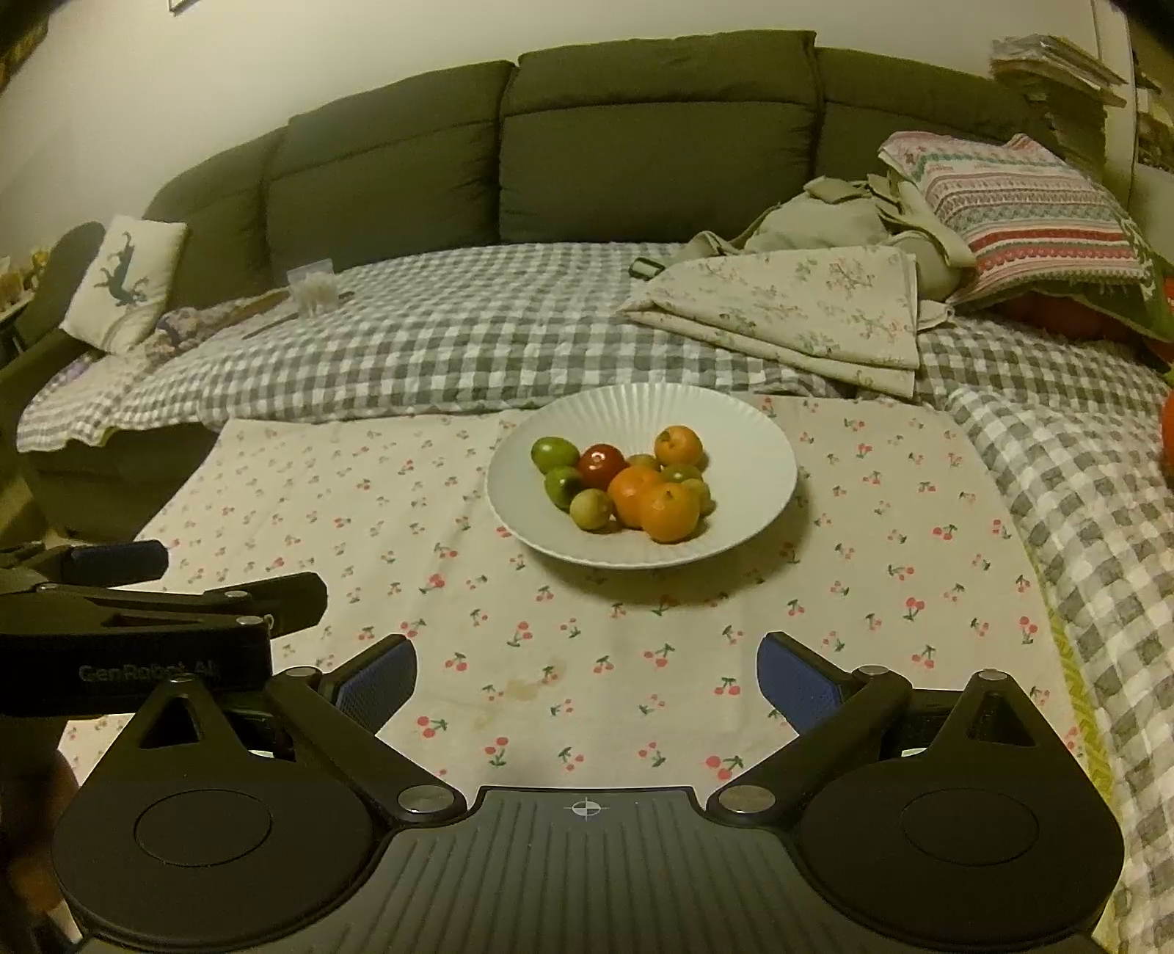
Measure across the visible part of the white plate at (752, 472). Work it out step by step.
Real size ≈ 21.1 cm
Edge pixels: (486, 480), (797, 471)
Size in pixels = √((797 - 486)² + (480 - 471)²) = 311 px
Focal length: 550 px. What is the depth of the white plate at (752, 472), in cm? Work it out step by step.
Depth = focal length × real size / size in pixels = 550 × 21.1 / 311 = 37.3 cm
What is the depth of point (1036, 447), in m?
0.308
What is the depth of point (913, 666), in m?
0.257
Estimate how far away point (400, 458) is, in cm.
48.1
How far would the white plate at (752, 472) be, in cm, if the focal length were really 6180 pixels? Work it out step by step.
Depth = focal length × real size / size in pixels = 6180 × 21.1 / 311 = 419.3 cm
